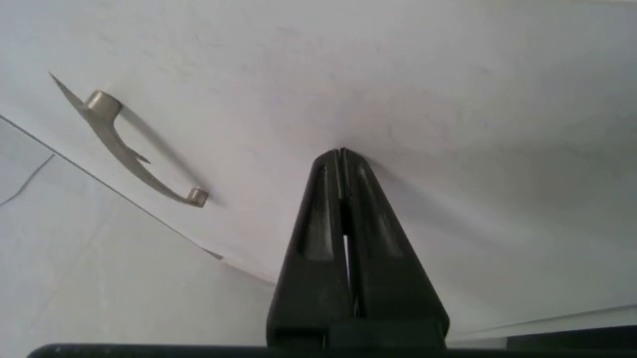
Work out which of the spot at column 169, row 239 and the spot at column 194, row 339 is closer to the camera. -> The spot at column 194, row 339
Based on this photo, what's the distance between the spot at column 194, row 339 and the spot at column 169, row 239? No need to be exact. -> 11 inches
